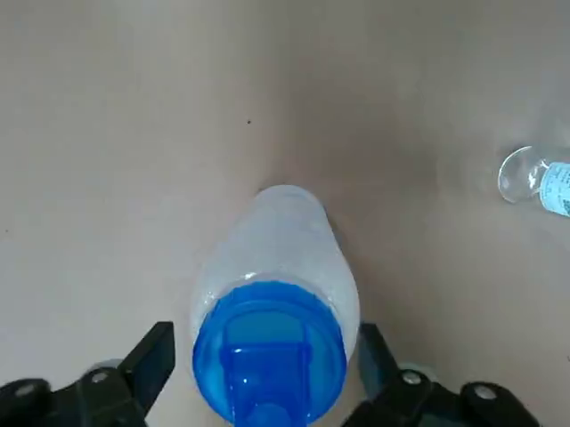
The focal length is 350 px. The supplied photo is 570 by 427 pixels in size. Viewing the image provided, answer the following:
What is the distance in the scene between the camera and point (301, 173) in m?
0.357

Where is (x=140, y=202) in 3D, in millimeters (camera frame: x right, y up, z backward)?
(-156, 17, -369)

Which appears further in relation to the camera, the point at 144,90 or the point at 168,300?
the point at 168,300

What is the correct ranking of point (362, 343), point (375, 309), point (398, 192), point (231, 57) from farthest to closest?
point (375, 309), point (398, 192), point (231, 57), point (362, 343)

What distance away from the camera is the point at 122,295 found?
0.391 metres

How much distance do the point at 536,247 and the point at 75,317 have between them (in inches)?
20.48

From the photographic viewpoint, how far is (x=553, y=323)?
381mm

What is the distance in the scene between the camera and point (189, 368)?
40.6cm

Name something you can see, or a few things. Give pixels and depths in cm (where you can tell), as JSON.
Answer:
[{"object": "bottle", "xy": [278, 253], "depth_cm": 16.2}, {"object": "blue cap", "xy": [267, 350], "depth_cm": 12.3}, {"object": "blue-printed white label", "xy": [557, 186]}]

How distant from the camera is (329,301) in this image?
144mm

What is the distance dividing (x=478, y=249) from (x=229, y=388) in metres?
0.333

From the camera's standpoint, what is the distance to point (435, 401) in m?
0.093

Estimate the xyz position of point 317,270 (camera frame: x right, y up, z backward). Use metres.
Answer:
(0.014, -0.024, -0.155)

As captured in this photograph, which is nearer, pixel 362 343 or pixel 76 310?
pixel 362 343

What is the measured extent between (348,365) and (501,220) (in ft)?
0.762

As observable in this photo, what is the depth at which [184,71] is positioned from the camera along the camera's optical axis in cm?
34.0

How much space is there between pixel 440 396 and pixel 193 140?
319mm

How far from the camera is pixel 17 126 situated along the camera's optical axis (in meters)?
0.356
